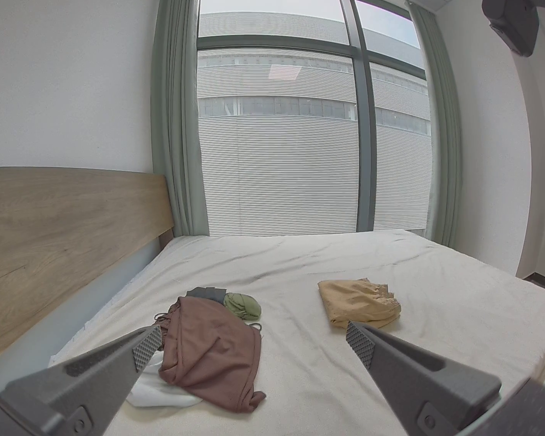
Q1. Along the viewing direction, how far away is point (333, 378)?
A1. about 0.35 meters

Q2. Give the depth of point (293, 130) relative to the camera.
A2. about 1.57 meters

Q3. How far back from the lens is point (211, 118)?
A3. about 1.44 meters

Q4. Need depth of point (161, 152) from the camera.
A4. about 1.26 meters

